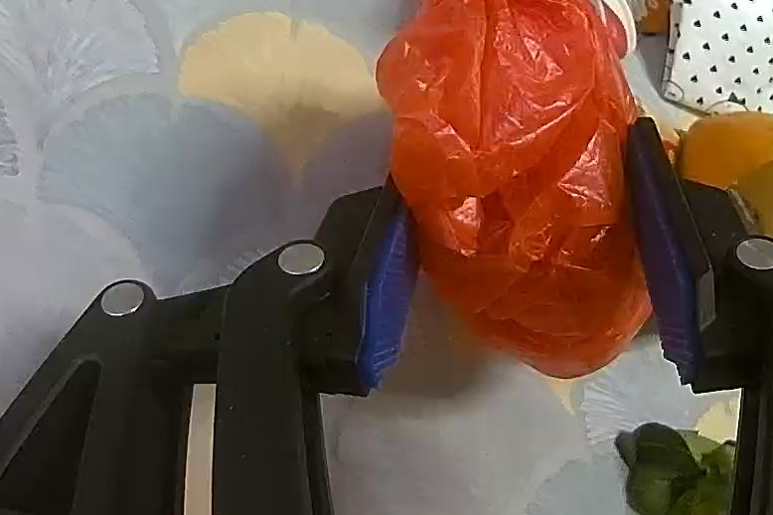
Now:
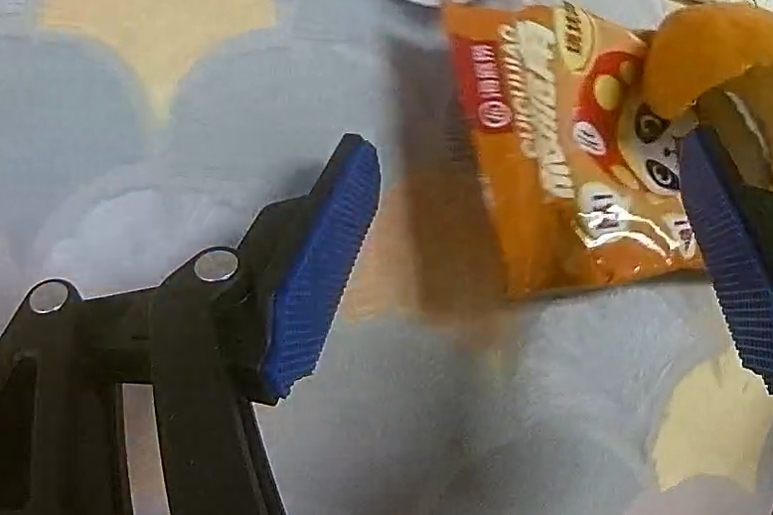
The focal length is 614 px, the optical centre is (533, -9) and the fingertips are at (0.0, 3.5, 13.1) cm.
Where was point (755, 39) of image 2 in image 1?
out of view
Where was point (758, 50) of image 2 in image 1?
out of view
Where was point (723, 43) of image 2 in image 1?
[760, 139]
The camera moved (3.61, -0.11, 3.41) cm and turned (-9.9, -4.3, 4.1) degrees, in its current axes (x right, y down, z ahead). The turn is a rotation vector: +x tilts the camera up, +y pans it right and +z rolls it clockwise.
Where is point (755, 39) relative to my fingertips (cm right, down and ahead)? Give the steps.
Same point in image 1: out of view, so can't triangulate
Depth ≈ 15.2 cm
Right of the camera ≈ 5.8 cm
Down from the camera ≈ 1.3 cm
From the fingertips = (right, down, depth) - fingertips = (5.8, 1.3, 15.2) - (0.0, 3.5, 13.1) = (5.8, -2.2, 2.1) cm
Between the fingers? no
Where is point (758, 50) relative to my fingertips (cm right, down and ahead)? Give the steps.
Same point in image 1: out of view, so can't triangulate
Depth ≈ 15.0 cm
Right of the camera ≈ 5.8 cm
Down from the camera ≈ 1.5 cm
From the fingertips = (right, down, depth) - fingertips = (5.8, 1.5, 15.0) - (0.0, 3.5, 13.1) = (5.8, -2.0, 1.9) cm
Between the fingers? no
